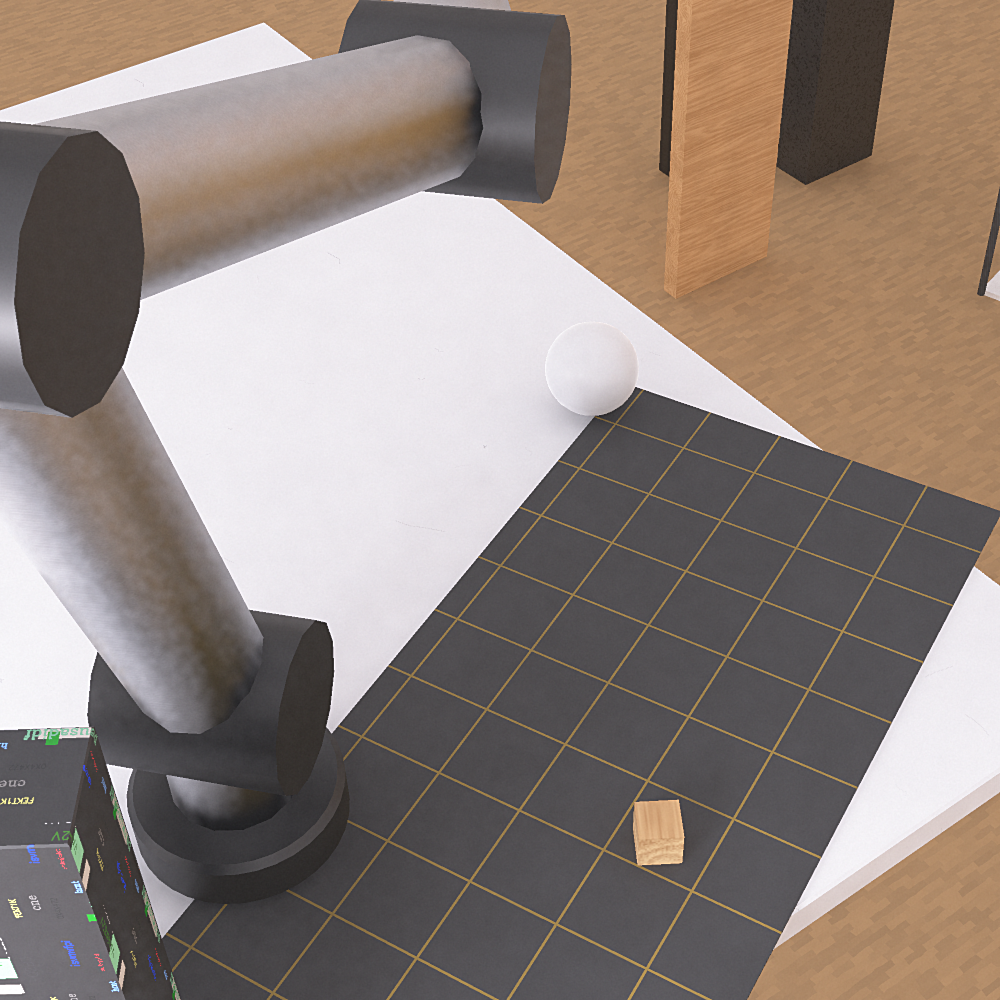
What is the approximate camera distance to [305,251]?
1.332 m

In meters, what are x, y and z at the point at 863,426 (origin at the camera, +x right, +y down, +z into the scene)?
(0.568, -0.115, 2.531)

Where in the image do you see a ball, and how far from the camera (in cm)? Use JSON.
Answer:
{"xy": [592, 368], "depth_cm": 111.9}

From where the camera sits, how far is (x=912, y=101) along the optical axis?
324.4 centimetres

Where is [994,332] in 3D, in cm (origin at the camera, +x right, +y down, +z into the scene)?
(82.2, -27.9, 269.4)

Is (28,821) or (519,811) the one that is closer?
(28,821)

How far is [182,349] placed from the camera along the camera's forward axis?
4.071 feet

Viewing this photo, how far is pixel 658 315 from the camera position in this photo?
2.754 meters

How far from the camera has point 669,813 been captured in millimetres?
884

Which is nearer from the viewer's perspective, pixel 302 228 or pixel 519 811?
pixel 302 228

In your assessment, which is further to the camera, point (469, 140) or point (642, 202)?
point (642, 202)

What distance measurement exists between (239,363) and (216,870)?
18.84 inches

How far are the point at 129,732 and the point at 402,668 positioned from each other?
8.83 inches

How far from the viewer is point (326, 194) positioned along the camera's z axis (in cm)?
66.6

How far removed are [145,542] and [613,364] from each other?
1.739 ft

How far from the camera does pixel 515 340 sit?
1237 mm

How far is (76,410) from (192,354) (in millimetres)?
716

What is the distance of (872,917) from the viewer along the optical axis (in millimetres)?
1897
